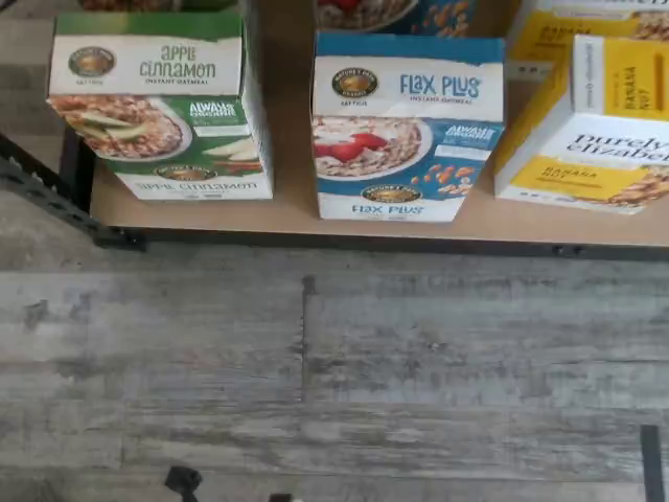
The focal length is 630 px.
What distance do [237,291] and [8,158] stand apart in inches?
10.38

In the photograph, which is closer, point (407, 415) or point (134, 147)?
point (134, 147)

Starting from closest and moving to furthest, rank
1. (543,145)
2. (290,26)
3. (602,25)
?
(543,145)
(602,25)
(290,26)

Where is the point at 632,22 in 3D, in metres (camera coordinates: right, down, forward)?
(0.235, -0.195, 0.515)

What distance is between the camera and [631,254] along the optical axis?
2.078ft

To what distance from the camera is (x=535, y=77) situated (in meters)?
0.611

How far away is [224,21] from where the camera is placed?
0.416m

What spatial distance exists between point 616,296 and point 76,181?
54.0 cm

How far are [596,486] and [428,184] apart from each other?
1.182 ft

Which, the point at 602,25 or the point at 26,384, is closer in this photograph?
the point at 602,25

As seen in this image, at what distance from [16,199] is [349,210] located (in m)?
0.380

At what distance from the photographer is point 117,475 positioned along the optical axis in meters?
0.631

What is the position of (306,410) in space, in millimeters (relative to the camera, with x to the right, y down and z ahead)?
(-37, 150, 639)

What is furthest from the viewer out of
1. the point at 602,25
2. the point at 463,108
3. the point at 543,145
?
the point at 602,25

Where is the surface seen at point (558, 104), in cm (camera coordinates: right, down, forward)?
(14.6, -10.8, 43.2)

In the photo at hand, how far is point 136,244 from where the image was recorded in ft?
2.134

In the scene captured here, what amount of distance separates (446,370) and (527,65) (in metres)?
0.306

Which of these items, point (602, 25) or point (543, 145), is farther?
point (602, 25)

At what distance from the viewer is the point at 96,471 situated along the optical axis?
2.075 feet

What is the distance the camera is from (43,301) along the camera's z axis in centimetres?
66.3

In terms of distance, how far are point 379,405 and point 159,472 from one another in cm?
22.9

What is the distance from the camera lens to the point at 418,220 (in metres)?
0.581

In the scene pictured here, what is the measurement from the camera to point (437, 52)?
0.410 meters
